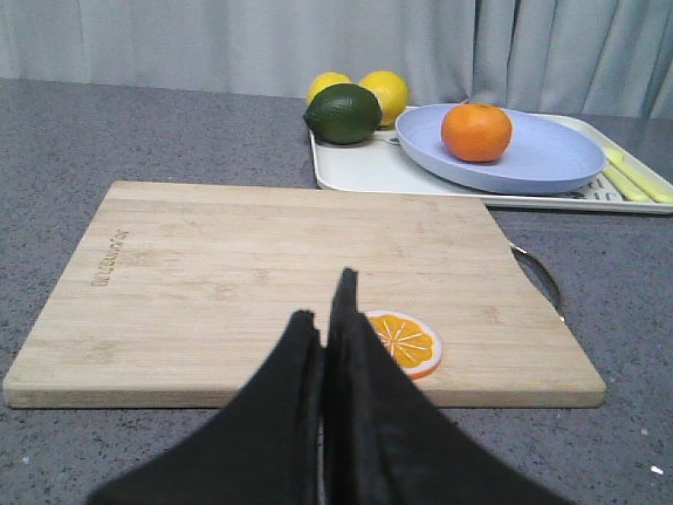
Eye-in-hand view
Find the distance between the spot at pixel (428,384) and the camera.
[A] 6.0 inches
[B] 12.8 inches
[B]
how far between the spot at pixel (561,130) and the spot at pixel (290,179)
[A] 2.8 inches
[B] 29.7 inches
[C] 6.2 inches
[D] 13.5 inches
[D]
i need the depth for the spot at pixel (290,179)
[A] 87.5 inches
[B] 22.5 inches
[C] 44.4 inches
[B]
